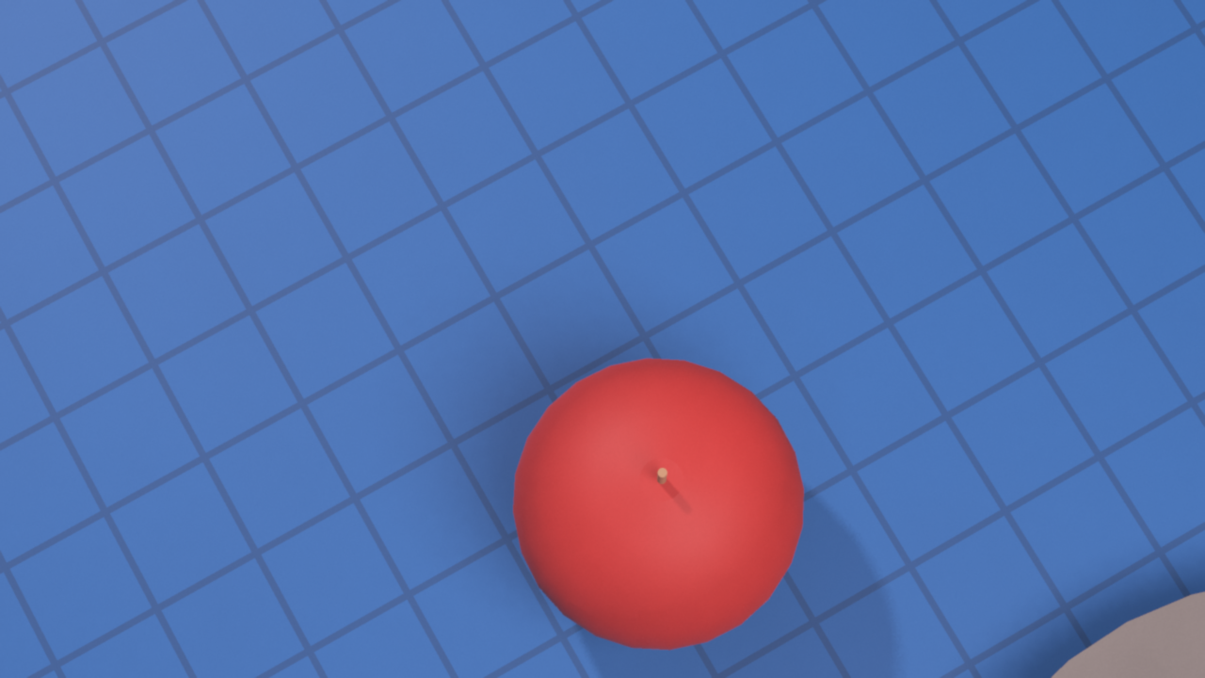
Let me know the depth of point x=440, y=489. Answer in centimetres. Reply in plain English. I'd say 70.6 centimetres.
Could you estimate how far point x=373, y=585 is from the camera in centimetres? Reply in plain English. Looks like 69.9 centimetres.
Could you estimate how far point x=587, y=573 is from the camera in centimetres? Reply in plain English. Around 63.6 centimetres.
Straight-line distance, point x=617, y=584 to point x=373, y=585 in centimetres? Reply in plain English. Close to 9.8 centimetres.
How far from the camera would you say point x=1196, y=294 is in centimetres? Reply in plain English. Somewhere near 72.1 centimetres.
